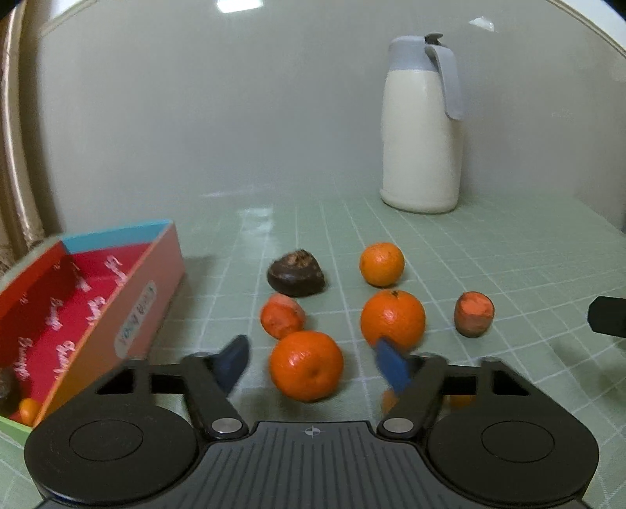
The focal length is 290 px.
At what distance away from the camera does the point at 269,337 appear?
0.20m

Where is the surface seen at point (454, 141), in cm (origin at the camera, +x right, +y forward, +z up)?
(19.5, 34.0, 17.6)

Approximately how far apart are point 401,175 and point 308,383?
1.087 ft

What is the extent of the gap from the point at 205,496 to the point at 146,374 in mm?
54

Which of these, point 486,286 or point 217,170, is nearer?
point 486,286

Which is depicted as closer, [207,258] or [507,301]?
[507,301]

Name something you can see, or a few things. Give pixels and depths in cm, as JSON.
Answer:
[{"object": "red box", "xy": [90, 309], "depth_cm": 22.4}, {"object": "counter", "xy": [509, 251], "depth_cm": 28.8}, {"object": "white jug", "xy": [423, 133], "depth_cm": 33.5}]

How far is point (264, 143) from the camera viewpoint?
46.4cm

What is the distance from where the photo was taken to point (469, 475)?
0.04 meters

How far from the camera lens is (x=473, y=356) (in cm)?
16.7

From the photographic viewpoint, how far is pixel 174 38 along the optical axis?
1.168 feet

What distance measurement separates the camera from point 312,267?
237mm

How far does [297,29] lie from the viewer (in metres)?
0.37

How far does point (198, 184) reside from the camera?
492 millimetres

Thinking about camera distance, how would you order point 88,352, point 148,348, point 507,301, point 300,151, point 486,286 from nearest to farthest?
1. point 88,352
2. point 148,348
3. point 507,301
4. point 486,286
5. point 300,151

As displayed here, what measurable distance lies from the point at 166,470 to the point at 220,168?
1.668 feet

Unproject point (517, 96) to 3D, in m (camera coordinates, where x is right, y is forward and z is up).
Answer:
(0.416, 0.404, 0.352)

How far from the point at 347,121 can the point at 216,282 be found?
353 millimetres
